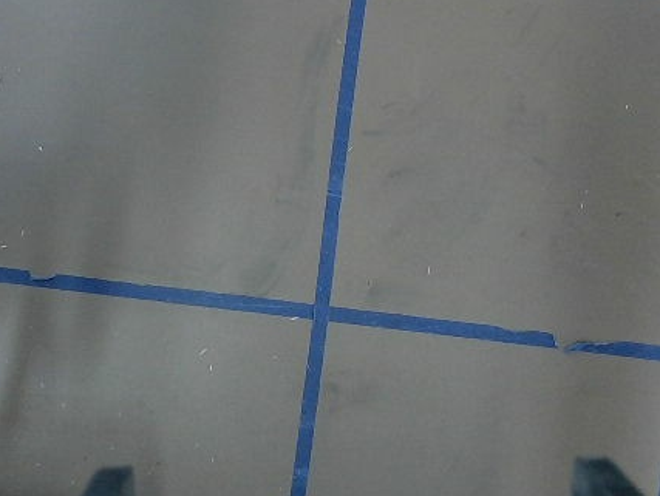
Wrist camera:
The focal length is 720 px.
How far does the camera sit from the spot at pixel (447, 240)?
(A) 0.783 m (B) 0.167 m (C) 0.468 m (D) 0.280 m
C

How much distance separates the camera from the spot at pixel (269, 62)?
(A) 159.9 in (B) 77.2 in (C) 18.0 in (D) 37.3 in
C

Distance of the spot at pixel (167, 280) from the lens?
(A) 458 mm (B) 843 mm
A

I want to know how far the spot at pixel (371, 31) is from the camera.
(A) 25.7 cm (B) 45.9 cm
B

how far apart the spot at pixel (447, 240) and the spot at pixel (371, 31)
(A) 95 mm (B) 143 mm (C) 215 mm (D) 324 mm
B

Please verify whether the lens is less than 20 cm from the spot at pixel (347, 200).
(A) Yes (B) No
B

